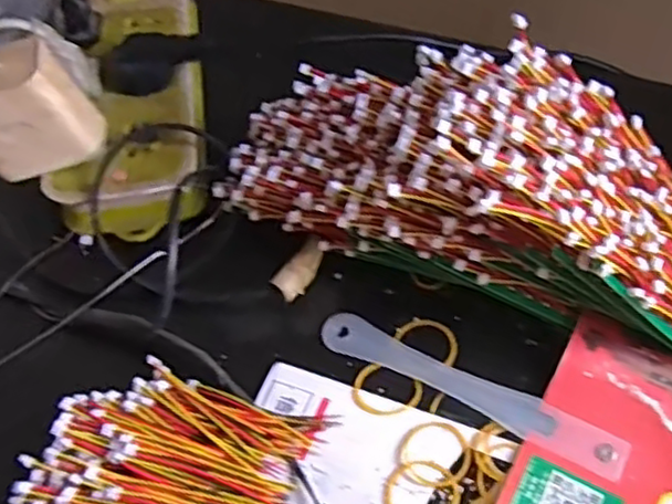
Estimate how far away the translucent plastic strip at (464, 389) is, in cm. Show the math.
Edges: (323, 322), (625, 463)
True span ≈ 15.8 cm
Apparent span = √((625 - 323)² + (463 - 322)²) = 333 px
Focal length ≈ 730 px
Distance from the camera = focal length · true span / apparent span = 730 · 15.8 / 333 = 34.6 cm
